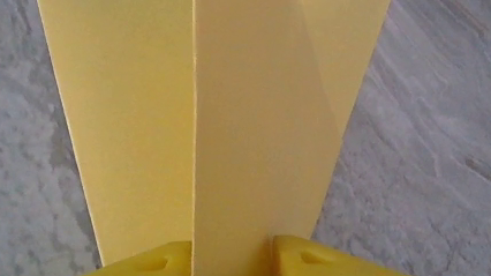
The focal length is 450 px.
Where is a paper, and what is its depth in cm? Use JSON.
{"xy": [181, 162], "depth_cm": 11.1}
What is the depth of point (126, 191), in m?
0.105
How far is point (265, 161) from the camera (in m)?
0.094
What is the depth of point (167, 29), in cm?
12.3
